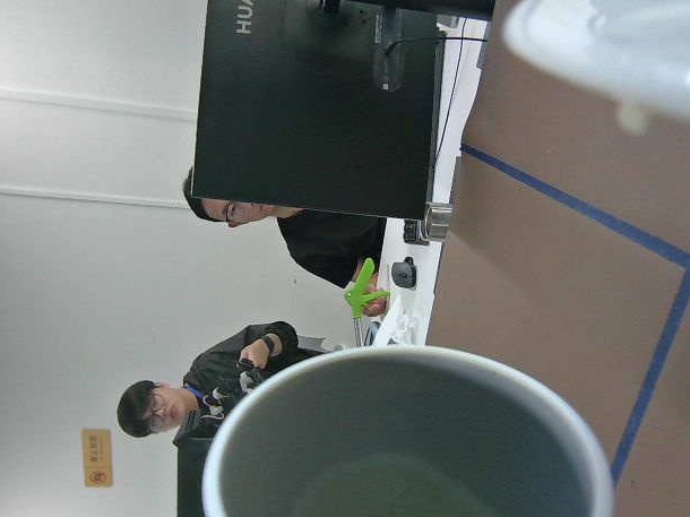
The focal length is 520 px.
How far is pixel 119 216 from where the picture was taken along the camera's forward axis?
2537 millimetres

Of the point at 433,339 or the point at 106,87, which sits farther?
the point at 106,87

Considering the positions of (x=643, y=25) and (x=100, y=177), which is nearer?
(x=643, y=25)

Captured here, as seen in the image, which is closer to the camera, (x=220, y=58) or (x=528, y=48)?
(x=528, y=48)

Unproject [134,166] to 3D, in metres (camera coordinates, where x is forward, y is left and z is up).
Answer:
(2.477, 0.992, 0.431)

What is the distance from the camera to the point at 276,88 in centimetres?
69.2

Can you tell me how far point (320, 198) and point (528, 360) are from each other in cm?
34.2

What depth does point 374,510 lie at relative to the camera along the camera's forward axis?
0.475ft

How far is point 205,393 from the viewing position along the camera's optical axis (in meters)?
1.94

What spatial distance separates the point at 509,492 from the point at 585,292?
332mm

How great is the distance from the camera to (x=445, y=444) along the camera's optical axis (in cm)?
14.2

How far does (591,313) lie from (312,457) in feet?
1.13

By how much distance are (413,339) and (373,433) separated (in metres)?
1.03

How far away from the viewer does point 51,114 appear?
7.714 feet

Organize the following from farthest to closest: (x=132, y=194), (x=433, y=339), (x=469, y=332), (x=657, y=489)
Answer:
(x=132, y=194) → (x=433, y=339) → (x=469, y=332) → (x=657, y=489)

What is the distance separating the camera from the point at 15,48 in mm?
2247

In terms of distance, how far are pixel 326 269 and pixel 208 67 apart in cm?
105.5

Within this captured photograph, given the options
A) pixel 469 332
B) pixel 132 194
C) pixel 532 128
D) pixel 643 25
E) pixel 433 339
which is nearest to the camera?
pixel 643 25

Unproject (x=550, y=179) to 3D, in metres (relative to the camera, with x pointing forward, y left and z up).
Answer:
(0.489, -0.193, 0.074)

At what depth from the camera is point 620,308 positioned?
38.5 centimetres

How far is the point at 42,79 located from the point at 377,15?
2.13m

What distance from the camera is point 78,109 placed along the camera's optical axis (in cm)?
236.2

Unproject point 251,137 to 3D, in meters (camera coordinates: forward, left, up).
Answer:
(0.684, 0.121, 0.158)
